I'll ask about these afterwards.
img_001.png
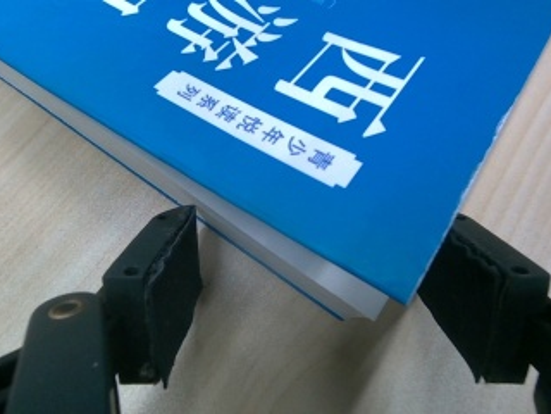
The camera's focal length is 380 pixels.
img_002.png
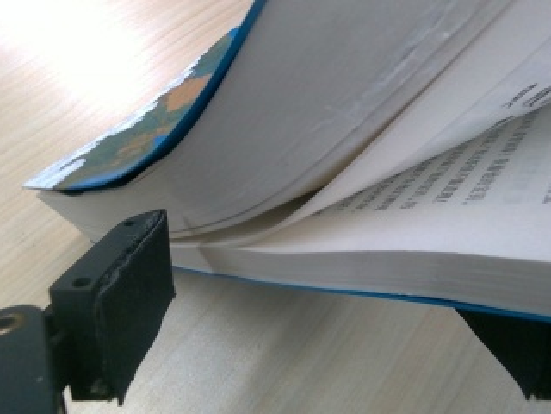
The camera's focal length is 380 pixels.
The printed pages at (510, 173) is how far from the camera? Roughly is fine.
8 cm

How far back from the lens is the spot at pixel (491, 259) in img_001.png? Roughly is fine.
7 cm

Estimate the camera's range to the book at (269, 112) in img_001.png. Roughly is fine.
8 cm

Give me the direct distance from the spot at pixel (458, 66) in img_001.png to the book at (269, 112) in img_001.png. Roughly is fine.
4 cm

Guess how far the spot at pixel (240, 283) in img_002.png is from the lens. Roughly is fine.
19 cm

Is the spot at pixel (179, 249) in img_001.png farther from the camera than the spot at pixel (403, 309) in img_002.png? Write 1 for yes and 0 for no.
0

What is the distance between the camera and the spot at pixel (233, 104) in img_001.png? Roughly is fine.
8 cm

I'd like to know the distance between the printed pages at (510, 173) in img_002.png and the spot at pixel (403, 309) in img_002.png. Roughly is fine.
13 cm

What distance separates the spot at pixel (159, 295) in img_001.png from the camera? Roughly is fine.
7 cm

